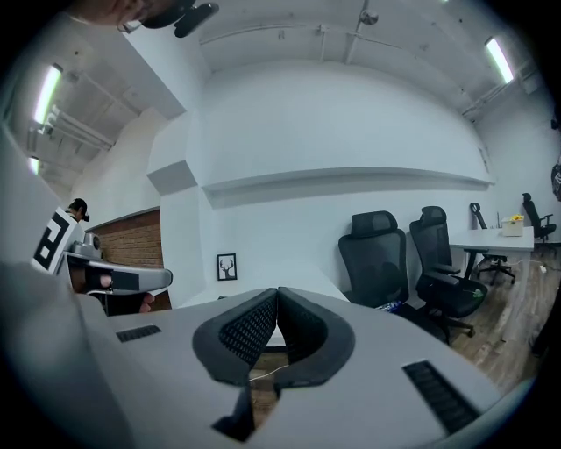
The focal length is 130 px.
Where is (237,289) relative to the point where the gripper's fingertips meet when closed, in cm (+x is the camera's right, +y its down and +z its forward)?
(-24.9, 36.7, 64.0)

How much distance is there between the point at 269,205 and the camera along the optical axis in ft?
3.282

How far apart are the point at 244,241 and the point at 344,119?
49.96 inches

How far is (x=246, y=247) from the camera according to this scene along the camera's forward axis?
0.984 meters

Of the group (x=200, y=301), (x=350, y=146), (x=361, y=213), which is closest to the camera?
(x=200, y=301)

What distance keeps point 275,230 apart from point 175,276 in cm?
85.1

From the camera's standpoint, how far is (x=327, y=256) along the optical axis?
94.5 centimetres

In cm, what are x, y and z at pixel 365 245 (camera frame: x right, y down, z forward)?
(60.2, 16.1, 81.8)

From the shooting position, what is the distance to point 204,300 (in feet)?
1.955

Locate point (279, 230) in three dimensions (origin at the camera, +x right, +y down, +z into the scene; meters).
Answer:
(-0.002, 0.061, 0.982)

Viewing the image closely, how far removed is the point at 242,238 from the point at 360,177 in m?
1.085

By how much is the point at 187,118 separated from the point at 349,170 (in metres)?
1.319

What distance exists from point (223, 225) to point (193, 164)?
511 mm

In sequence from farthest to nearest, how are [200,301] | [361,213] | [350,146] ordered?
[361,213] → [350,146] → [200,301]

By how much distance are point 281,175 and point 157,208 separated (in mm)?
1174

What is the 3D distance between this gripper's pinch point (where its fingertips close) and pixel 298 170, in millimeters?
848

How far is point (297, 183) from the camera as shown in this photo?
1.001 m

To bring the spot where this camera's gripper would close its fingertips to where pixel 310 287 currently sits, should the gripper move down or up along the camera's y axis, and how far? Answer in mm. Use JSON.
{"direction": "down", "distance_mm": 318}

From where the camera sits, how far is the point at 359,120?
844 mm

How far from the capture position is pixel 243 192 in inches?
40.15

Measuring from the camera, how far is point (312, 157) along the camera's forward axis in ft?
2.751

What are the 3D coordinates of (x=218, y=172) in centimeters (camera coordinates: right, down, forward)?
(-43.4, -35.6, 86.7)

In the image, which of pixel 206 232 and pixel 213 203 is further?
pixel 213 203

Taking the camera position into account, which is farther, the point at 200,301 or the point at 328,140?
the point at 328,140

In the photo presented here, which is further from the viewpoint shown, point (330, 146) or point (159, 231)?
point (159, 231)

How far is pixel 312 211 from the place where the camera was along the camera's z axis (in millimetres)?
978

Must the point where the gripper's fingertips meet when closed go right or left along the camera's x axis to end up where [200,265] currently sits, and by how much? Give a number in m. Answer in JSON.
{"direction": "left", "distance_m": 0.533}
